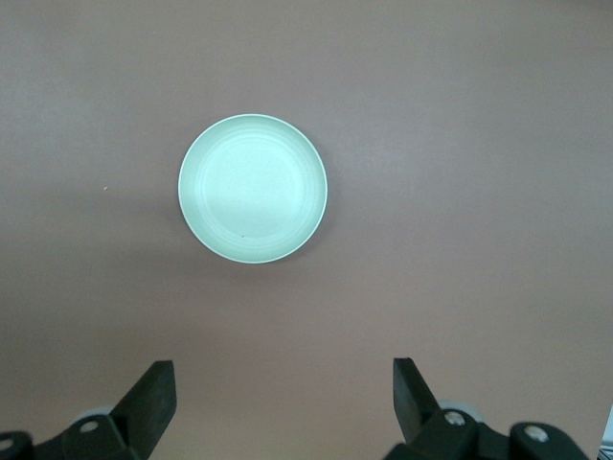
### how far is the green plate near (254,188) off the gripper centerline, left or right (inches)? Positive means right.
-2.8

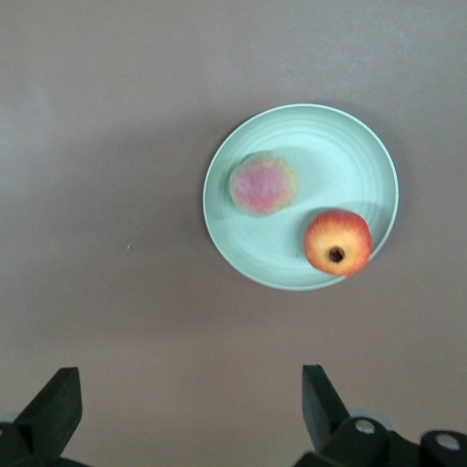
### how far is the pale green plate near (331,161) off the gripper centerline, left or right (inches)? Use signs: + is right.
5.8

